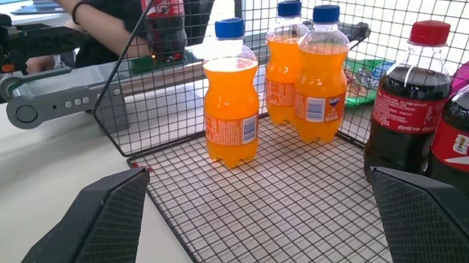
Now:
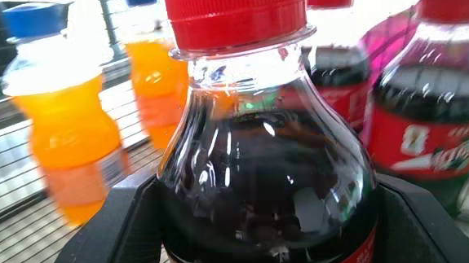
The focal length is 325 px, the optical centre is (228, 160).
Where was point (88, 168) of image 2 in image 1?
[236, 123]
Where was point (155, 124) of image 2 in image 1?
[276, 103]
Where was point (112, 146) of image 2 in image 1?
[253, 111]
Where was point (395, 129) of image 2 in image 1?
[450, 136]
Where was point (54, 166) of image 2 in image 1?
[216, 117]
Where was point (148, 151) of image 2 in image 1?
[264, 122]
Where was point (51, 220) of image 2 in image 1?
[197, 153]
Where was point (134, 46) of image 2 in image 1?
[275, 44]
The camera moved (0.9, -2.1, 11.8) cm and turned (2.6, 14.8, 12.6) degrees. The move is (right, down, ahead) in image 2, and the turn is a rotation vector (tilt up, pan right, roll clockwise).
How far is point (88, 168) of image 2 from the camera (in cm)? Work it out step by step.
Match in image 1: (236, 123)
Lens distortion: small
With the camera's turn undone = (236, 123) rotated by (-2.6, -14.8, -12.6) degrees = (144, 145)
Disparity in x = 144 - 88 = 56 px
Pixels from centre = 144 - 228 = -84 px
Depth = (focal length * move right - pixels from centre * move ahead) / disparity = (325 * 0.9 - (-84) * 11.8) / 56 = (292.5 - (-991.2)) / 56 = 1283.7 / 56 = 22.9 cm
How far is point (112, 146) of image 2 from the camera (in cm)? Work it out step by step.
Match in image 1: (253, 111)
Lens distortion: small
With the camera's turn undone = (253, 111) rotated by (-2.6, -14.8, -12.6) degrees = (159, 130)
Disparity in x = 159 - 112 = 47 px
Pixels from centre = 159 - 228 = -69 px
Depth = (focal length * move right - pixels from centre * move ahead) / disparity = (325 * 0.9 - (-69) * 11.8) / 47 = (292.5 - (-814.2)) / 47 = 1106.7 / 47 = 23.5 cm
